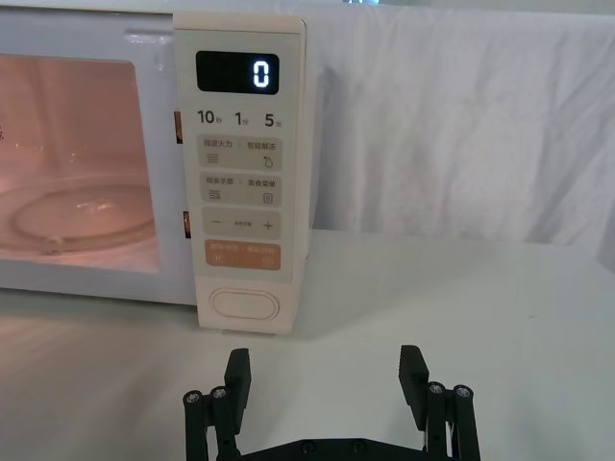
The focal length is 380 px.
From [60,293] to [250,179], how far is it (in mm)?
251

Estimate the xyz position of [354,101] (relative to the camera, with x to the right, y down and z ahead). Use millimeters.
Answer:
(70, -194, 558)

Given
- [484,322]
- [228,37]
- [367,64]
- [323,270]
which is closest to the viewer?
[228,37]

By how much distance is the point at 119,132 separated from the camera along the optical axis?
54.0 cm

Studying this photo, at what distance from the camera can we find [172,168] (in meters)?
0.266

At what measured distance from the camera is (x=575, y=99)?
528mm

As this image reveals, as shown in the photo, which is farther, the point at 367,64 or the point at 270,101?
the point at 367,64

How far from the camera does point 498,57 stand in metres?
0.518

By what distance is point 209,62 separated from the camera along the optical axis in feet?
0.766

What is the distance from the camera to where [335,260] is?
0.467m

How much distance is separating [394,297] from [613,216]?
17.39 inches

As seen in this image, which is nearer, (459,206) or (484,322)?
(484,322)

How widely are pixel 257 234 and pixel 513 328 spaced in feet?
0.878

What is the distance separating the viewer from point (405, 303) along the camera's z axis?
0.395 metres

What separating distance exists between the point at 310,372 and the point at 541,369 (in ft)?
0.642

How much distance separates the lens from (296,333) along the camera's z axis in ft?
1.125

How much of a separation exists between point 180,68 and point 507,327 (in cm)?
36.2

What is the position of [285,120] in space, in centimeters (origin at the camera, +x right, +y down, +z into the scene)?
(-1.4, -7.3, 24.6)

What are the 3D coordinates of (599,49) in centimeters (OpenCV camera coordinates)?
(39.1, -24.6, 50.3)

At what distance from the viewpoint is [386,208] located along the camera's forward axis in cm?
62.3

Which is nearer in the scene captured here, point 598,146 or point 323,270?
point 323,270

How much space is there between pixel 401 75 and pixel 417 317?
351 millimetres

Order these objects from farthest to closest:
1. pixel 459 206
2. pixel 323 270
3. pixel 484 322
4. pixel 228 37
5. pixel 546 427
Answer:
1. pixel 459 206
2. pixel 323 270
3. pixel 484 322
4. pixel 546 427
5. pixel 228 37
